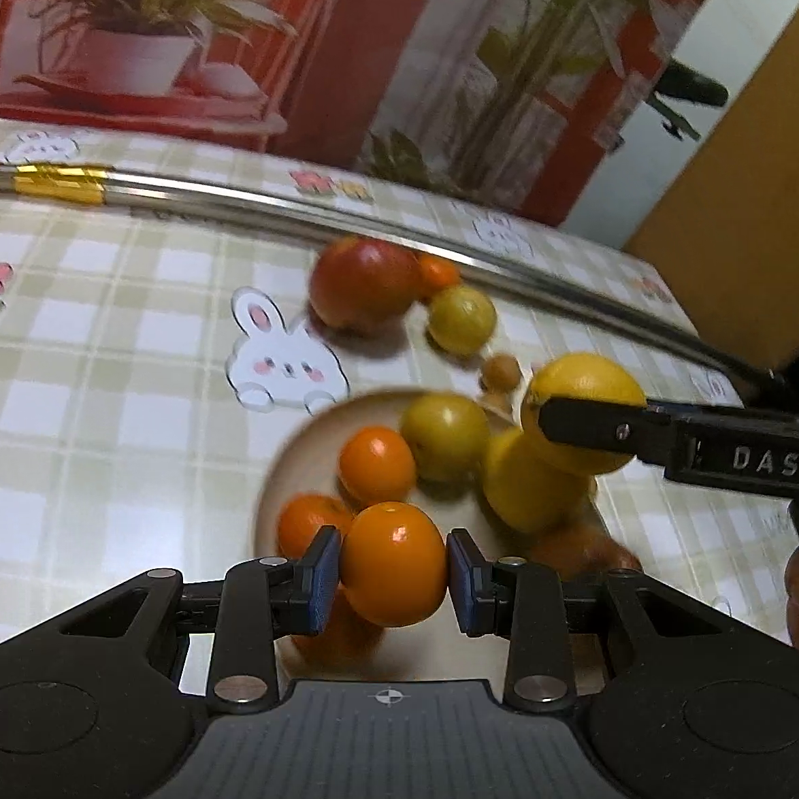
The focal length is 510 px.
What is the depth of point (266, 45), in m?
0.483
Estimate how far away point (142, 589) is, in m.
0.087
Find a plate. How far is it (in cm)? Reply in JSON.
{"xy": [428, 650], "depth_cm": 21.4}
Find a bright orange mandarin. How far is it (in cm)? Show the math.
Position in the image: (375, 460)
Edges: (338, 470), (413, 459)
Span in the image = sqrt((413 - 338)^2 + (470 - 459)^2) = 76 px
Physical span ≈ 3.5 cm
Depth = focal length * physical span / span in the image = 510 * 3.5 / 76 = 23.5 cm
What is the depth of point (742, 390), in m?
0.581
